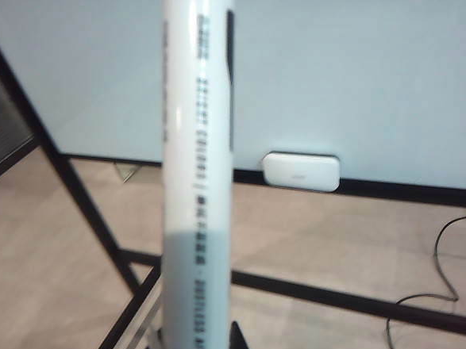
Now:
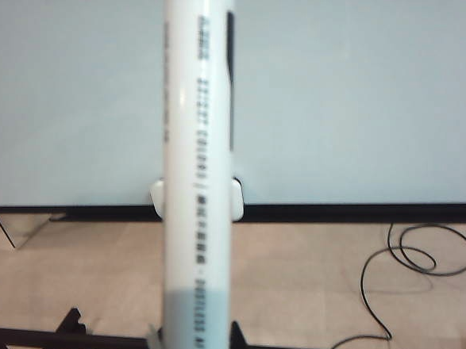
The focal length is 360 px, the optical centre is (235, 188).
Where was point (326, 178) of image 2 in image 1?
[416, 165]
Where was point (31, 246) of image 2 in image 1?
[135, 180]
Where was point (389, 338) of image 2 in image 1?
[455, 299]
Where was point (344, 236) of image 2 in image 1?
hidden
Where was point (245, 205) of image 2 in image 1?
[341, 178]
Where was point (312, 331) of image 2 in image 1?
[380, 284]
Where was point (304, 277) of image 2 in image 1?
[378, 234]
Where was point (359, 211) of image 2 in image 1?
[442, 195]
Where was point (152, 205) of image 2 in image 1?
[261, 171]
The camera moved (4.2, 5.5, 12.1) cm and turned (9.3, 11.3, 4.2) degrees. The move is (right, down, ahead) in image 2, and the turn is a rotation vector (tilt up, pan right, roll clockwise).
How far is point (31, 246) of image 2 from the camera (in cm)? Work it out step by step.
Same point in image 1: (135, 180)
Lens distortion: small
Without the rotation = (135, 180) rotated by (-9.3, -11.3, -4.2) degrees = (53, 252)
Parallax in x = 53 - 31 = 22 px
Pixels from centre = 53 - 235 = -182 px
Depth = (focal length * move right - pixels from centre * move ahead) / parallax = (360 * 4.2 - (-182) * 12.1) / 22 = (1512 - (-2202.2)) / 22 = 3714.2 / 22 = 168.8 cm
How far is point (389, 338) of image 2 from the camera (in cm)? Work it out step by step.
Same point in image 1: (455, 299)
Lens distortion: small
Without the rotation = (455, 299) rotated by (-9.3, -11.3, -4.2) degrees = (385, 339)
Parallax in x = 385 - 389 = -4 px, too small to triangulate
Estimated depth ≈ 102.6 cm
